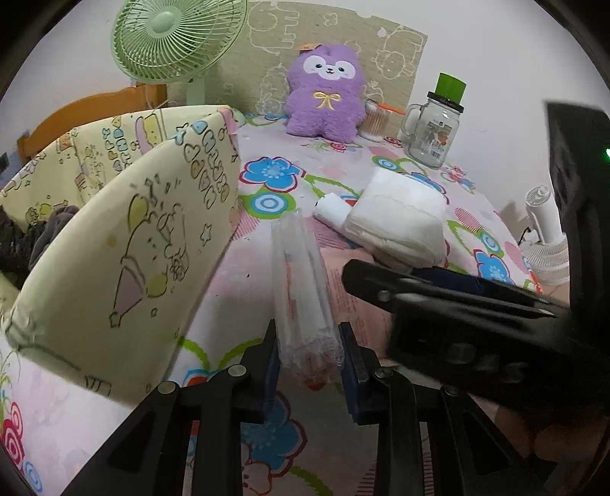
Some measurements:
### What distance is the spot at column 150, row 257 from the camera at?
7.0 centimetres

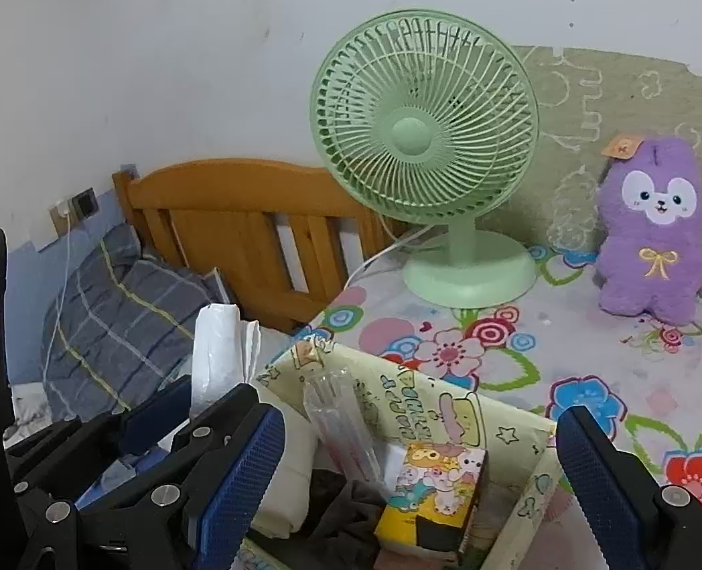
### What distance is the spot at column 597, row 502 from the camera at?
7.3 centimetres

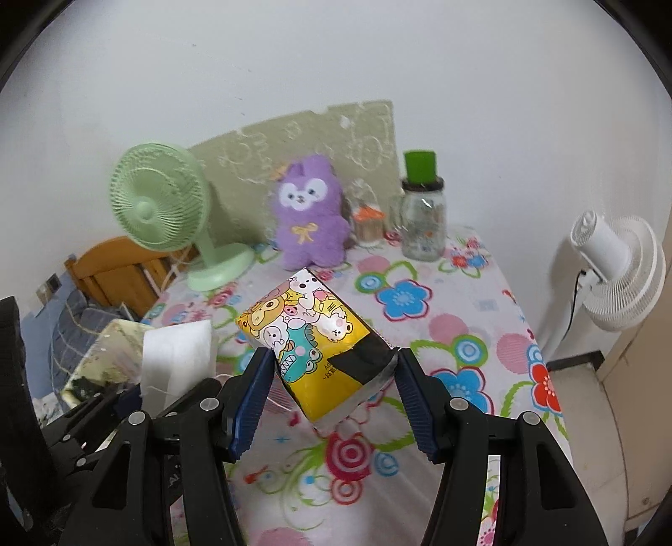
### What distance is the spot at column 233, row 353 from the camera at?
33.3 centimetres

